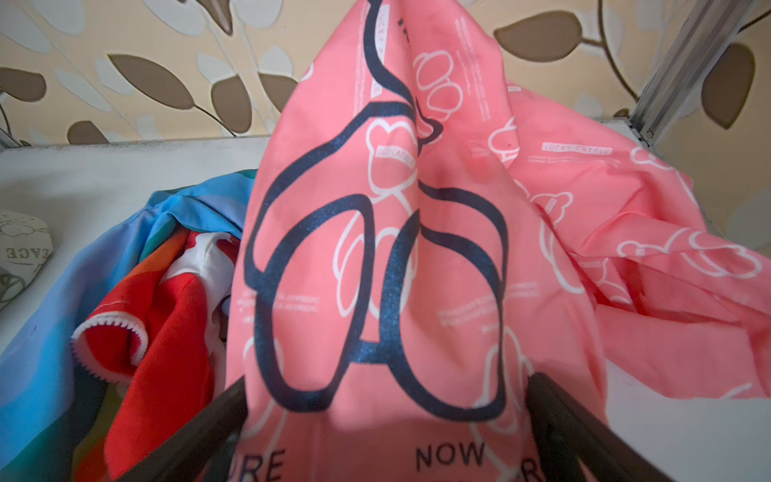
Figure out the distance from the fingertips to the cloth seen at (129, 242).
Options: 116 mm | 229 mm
229 mm
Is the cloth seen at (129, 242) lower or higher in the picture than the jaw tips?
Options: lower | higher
higher
